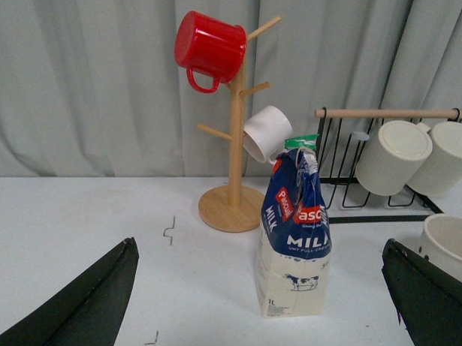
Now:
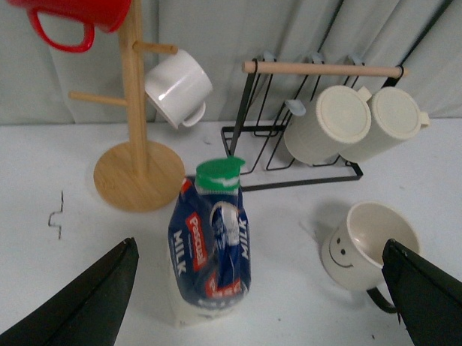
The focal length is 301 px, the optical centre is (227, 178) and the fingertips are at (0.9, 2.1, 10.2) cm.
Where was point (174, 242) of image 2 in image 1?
[266, 214]
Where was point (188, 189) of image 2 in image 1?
[277, 169]
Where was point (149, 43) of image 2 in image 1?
[251, 88]
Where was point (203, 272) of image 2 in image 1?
[291, 215]
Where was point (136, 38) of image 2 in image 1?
[241, 88]
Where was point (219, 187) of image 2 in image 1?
[301, 144]
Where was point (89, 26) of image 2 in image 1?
[216, 78]
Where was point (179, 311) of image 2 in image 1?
[269, 283]
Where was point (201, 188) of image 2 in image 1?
[288, 147]
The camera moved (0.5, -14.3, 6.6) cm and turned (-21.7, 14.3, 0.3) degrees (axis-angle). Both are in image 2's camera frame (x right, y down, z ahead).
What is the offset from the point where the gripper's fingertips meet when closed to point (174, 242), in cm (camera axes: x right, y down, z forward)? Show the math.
Match in image 1: (266, 214)
Lens distortion: small
Without the rotation = (266, 214) rotated by (21.7, -14.3, -0.3) degrees = (189, 97)
Shift in y = 97 - 242 = -145 px
Pixels from centre = 97 - 178 = -81 px
Depth = (focal length * move down - pixels from centre * move ahead) / shift = (301 * (-14.3) - (-81) * 6.6) / (-145) = (-4304.3 - (-534.6)) / (-145) = -3769.7 / (-145) = 26.0 cm
Right of the camera = (x - centre x) * depth / focal length = (174 - 227) * 26.0 / 301 = -4.6 cm
Down from the camera = (y - centre y) * depth / focal length = (242 - 178) * 26.0 / 301 = 5.5 cm
From the fingertips = (right, down, depth) - fingertips = (-4.6, 5.5, 26.0) - (0.9, 2.1, 10.2) = (-5.5, 3.4, 15.8) cm
Would the fingertips close on that exact spot? no
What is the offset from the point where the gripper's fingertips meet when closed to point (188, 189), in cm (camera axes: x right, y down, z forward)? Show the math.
Match in image 1: (277, 169)
Lens distortion: small
Without the rotation = (277, 169) rotated by (21.7, -14.3, -0.3) degrees = (201, 48)
Shift in y = 48 - 189 = -141 px
Pixels from centre = 48 - 178 = -130 px
Depth = (focal length * move down - pixels from centre * move ahead) / shift = (301 * (-14.3) - (-130) * 6.6) / (-141) = (-4304.3 - (-858)) / (-141) = -3446.3 / (-141) = 24.4 cm
Right of the camera = (x - centre x) * depth / focal length = (188 - 227) * 24.4 / 301 = -3.2 cm
Down from the camera = (y - centre y) * depth / focal length = (189 - 178) * 24.4 / 301 = 0.9 cm
From the fingertips = (right, down, depth) - fingertips = (-3.2, 0.9, 24.4) - (0.9, 2.1, 10.2) = (-4.1, -1.2, 14.2) cm
Would the fingertips close on that exact spot? no
